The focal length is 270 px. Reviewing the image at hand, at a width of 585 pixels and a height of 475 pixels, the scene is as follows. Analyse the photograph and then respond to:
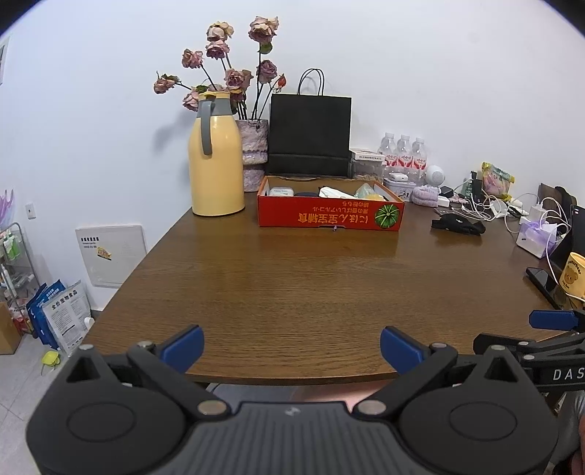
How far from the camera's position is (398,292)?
0.39 metres

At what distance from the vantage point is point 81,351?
0.238 feet

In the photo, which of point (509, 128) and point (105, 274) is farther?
point (105, 274)

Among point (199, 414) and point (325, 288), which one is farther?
point (325, 288)

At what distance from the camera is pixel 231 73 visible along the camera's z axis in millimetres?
586

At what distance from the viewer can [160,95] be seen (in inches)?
30.27

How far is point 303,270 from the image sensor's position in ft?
1.43

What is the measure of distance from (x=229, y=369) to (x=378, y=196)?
21.81 inches

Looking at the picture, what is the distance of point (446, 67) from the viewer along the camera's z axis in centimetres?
70.1

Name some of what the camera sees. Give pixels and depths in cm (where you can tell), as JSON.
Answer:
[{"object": "black paper bag", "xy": [308, 133], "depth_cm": 76.7}, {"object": "yellow thermos jug", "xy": [215, 156], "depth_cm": 57.4}, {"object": "red cardboard box", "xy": [331, 215], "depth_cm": 57.3}, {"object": "wooden table", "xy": [292, 277], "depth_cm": 41.6}, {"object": "yellow mug", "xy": [572, 272]}]

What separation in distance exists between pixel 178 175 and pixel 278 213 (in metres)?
0.58

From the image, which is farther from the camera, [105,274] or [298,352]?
[105,274]

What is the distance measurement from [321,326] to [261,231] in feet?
0.98

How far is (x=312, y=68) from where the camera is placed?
0.74 meters

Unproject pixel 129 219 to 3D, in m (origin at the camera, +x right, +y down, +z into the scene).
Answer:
(-0.698, -0.192, 1.001)

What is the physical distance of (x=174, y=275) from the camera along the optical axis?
16.17 inches

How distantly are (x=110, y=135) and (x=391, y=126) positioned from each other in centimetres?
109.0

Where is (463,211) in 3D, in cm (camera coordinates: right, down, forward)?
(58.3, -18.0, 79.0)
